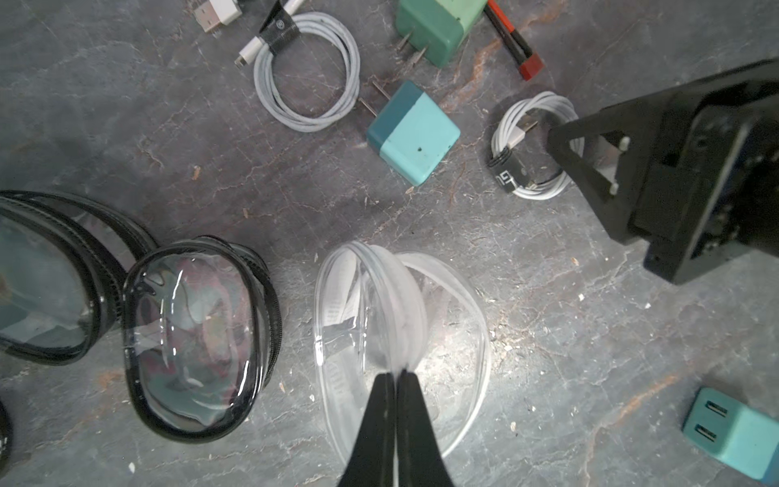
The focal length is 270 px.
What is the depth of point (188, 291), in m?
0.15
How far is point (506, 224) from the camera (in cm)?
19.5
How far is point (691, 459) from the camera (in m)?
0.21
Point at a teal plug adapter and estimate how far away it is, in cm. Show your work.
Position in the image: (412, 132)
Edge pixels: (379, 155), (429, 97)
Size in pixels = sqrt((429 - 379)^2 + (155 - 97)^2) = 77 px
Real size: about 4.3 cm
Depth = focal length * real size / size in pixels = 270 * 4.3 / 77 = 15.1 cm
